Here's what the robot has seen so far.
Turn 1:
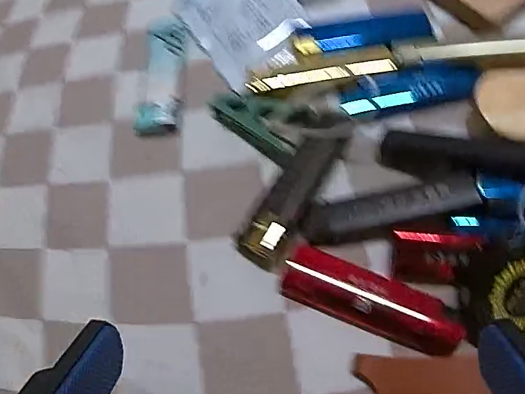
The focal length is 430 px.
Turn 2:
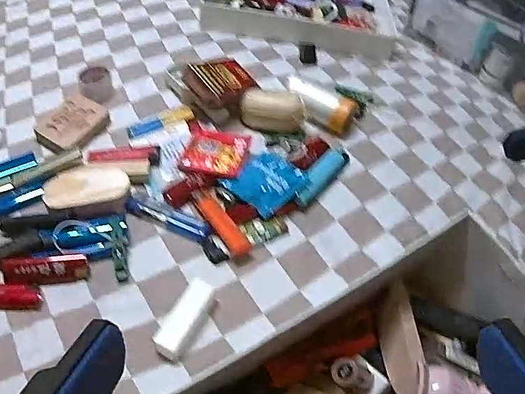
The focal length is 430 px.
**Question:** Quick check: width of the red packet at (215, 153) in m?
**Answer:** 0.069 m.

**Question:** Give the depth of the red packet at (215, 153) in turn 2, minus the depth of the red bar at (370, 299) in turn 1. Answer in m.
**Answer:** 0.258 m.

